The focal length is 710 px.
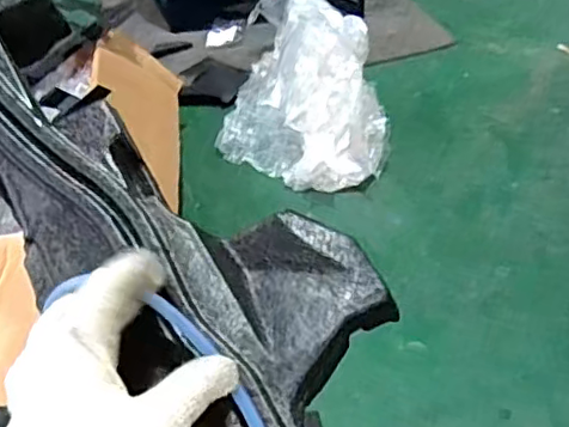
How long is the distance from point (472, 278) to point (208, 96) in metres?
0.787

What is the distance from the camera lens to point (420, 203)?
137.6cm

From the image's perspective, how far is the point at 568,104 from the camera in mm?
1571

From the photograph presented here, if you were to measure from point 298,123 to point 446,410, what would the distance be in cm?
61.5

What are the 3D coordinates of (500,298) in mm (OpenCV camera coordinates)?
(356, 140, 1176)

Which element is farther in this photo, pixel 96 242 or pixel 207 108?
pixel 207 108

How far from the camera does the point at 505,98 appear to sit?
5.350ft

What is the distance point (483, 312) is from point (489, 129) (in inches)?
21.09

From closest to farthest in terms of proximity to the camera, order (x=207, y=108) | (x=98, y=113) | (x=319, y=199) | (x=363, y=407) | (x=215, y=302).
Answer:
(x=215, y=302) → (x=98, y=113) → (x=363, y=407) → (x=319, y=199) → (x=207, y=108)

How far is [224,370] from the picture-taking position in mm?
409

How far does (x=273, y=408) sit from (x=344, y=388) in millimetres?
647

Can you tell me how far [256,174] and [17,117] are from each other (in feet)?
3.327

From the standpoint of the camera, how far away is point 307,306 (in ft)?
1.516

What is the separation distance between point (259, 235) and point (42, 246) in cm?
14.9

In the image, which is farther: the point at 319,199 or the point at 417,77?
the point at 417,77

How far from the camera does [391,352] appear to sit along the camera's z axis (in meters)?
1.098

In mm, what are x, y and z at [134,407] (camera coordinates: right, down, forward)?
(-78, 101, 367)

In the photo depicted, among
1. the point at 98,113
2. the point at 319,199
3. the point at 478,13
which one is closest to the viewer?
the point at 98,113

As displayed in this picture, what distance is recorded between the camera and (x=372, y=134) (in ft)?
4.794

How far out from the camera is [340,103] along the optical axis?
1.391 metres

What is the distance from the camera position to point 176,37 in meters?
1.960

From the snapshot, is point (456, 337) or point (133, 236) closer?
point (133, 236)

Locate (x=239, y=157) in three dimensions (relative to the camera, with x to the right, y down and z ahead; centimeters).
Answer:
(-9.8, -12.3, 155.3)
